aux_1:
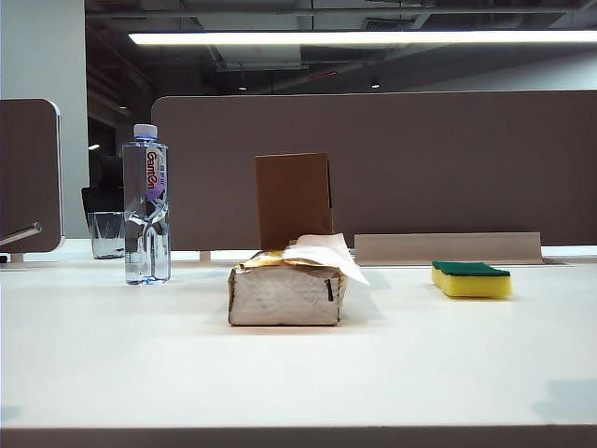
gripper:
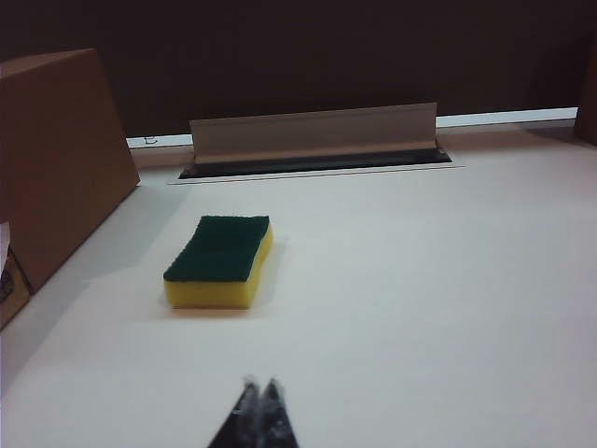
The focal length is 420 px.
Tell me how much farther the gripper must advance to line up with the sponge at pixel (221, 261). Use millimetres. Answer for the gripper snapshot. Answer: 224 mm along the approach axis.
